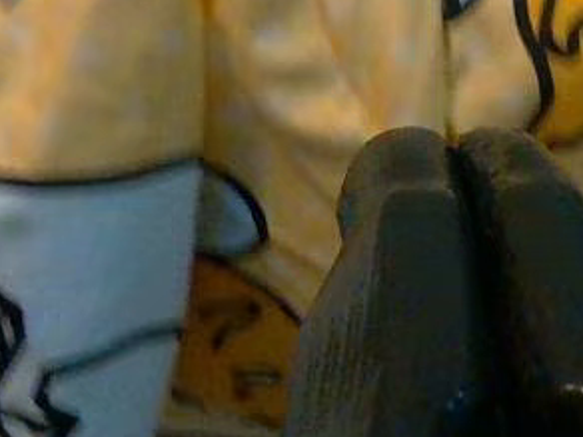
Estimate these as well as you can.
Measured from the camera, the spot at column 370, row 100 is 0.300m away.
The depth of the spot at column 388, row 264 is 0.067m.
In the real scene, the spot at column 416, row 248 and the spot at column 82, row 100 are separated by 0.251m, point to point.
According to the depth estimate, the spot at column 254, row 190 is 0.334m from the camera.
